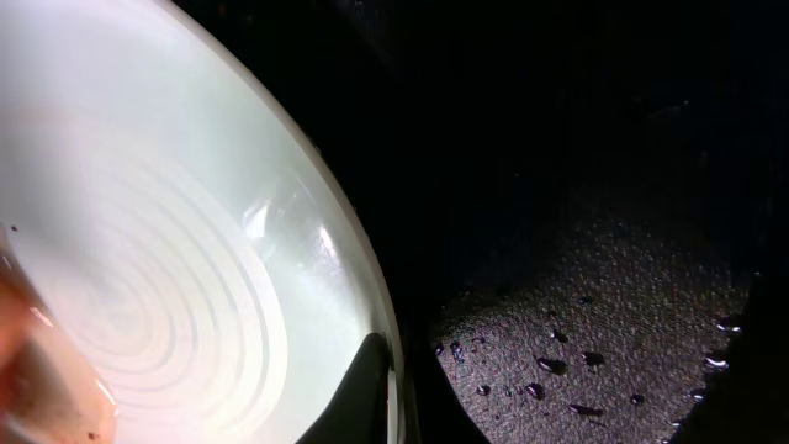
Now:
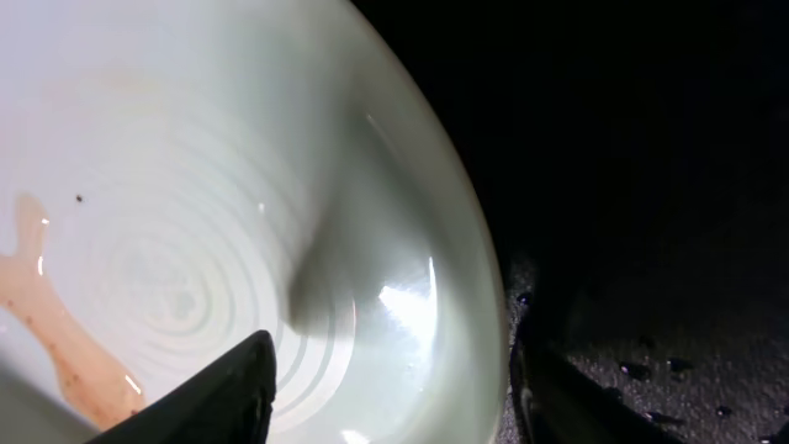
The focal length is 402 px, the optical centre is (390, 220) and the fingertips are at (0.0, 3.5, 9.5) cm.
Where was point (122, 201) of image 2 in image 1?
[57, 228]
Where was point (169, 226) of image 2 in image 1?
[105, 250]
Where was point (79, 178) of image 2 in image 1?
[13, 209]
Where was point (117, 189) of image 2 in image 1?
[51, 216]
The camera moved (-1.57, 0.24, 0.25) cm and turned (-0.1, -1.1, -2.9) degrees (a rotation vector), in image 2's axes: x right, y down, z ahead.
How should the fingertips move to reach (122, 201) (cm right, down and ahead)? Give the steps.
In image 1: (57, 228)
Lens distortion: small
Without the rotation = (57, 228) rotated by (0.1, 1.1, 2.9) degrees = (70, 211)
Disparity in x = 70 - 122 = -52 px
Pixels from centre = 70 - 390 = -320 px
Depth = (focal length × move right - pixels from centre × move ahead) / disparity = (402 × (-1.57) - (-320) × 0.25) / (-52) = (-631.14 - (-80)) / (-52) = -551.14 / (-52) = 10.6 cm
Right of the camera = (x - centre x) × depth / focal length = (122 - 390) × 10.6 / 402 = -7.1 cm
Down from the camera = (y - centre y) × depth / focal length = (201 - 220) × 10.6 / 402 = -0.5 cm
Offset = (right, down, depth) - fingertips = (-7.1, -0.5, 10.6) - (0.0, 3.5, 9.5) = (-7.1, -4.0, 1.1) cm
If I closed now, would that point be between the fingertips? no
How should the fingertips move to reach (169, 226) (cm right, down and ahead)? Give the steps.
In image 1: (105, 250)
Lens distortion: small
Without the rotation = (105, 250) rotated by (0.1, 1.1, 2.9) degrees = (115, 235)
Disparity in x = 115 - 169 = -54 px
Pixels from centre = 115 - 390 = -275 px
Depth = (focal length × move right - pixels from centre × move ahead) / disparity = (402 × (-1.57) - (-275) × 0.25) / (-54) = (-631.14 - (-68.75)) / (-54) = -562.39 / (-54) = 10.4 cm
Right of the camera = (x - centre x) × depth / focal length = (169 - 390) × 10.4 / 402 = -5.7 cm
Down from the camera = (y - centre y) × depth / focal length = (226 - 220) × 10.4 / 402 = 0.2 cm
Offset = (right, down, depth) - fingertips = (-5.7, 0.2, 10.4) - (0.0, 3.5, 9.5) = (-5.7, -3.3, 0.9) cm
If I closed now, would that point be between the fingertips? no
